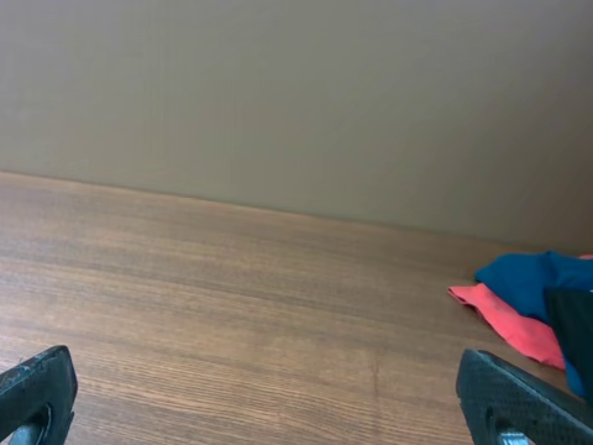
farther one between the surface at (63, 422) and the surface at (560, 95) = surface at (560, 95)
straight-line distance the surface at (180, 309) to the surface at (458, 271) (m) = 0.347
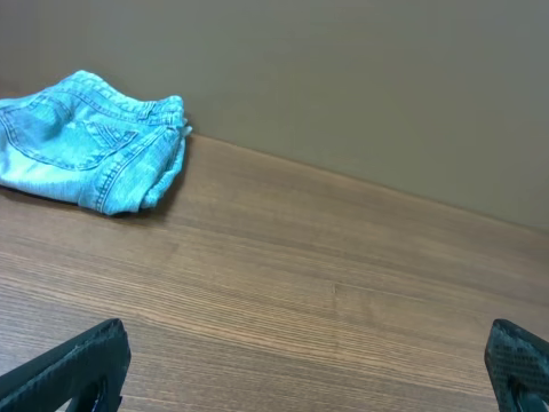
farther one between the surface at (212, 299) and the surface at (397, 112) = surface at (397, 112)
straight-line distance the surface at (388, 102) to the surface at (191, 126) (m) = 0.308
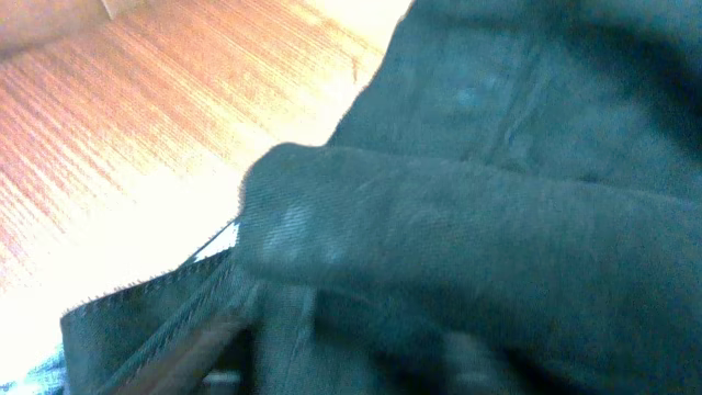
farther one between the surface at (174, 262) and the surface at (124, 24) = surface at (124, 24)
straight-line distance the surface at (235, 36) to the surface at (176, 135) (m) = 0.092
